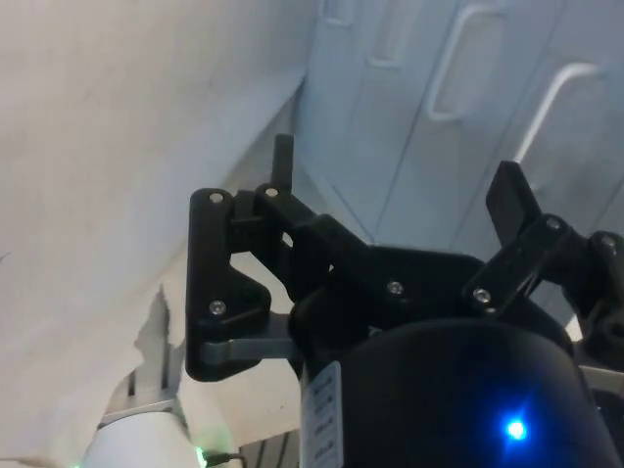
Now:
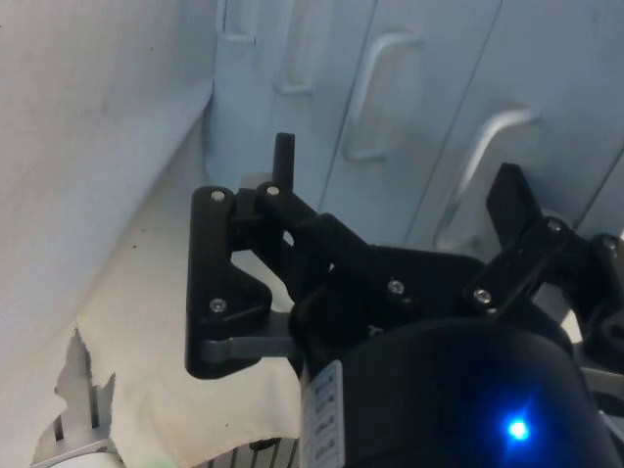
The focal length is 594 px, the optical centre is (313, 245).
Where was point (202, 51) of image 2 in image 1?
[300, 37]
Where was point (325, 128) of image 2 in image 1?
[408, 99]
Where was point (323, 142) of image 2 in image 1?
[405, 112]
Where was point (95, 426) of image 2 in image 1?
[164, 387]
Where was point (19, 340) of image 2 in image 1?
[111, 289]
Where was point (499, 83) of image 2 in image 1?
[572, 43]
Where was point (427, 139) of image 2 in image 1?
[503, 100]
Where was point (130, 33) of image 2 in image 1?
[240, 15]
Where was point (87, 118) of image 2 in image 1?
[195, 89]
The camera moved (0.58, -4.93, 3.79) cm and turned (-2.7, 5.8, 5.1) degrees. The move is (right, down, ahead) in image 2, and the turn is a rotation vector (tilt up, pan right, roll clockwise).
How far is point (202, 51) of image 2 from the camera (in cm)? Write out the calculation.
Same point in image 1: (300, 37)
Lens distortion: small
Without the rotation = (300, 37) rotated by (2.7, -5.8, -5.1) degrees = (218, 8)
Shift in y = 8 - 51 = -43 px
Pixels from centre = 8 - 245 = -237 px
Depth = (focal length * move down - pixels from centre * move ahead) / shift = (594 * (-4.93) - (-237) * 3.79) / (-43) = (-2928.42 - (-898.23)) / (-43) = -2030.19 / (-43) = 47.2 cm
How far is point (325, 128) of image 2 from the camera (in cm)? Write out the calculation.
Same point in image 1: (408, 99)
Lens distortion: small
Without the rotation = (408, 99) rotated by (2.7, -5.8, -5.1) degrees = (333, 65)
Shift in y = 65 - 128 = -63 px
Pixels from centre = 65 - 245 = -180 px
Depth = (focal length * move down - pixels from centre * move ahead) / shift = (594 * (-4.93) - (-180) * 3.79) / (-63) = (-2928.42 - (-682.2)) / (-63) = -2246.22 / (-63) = 35.7 cm
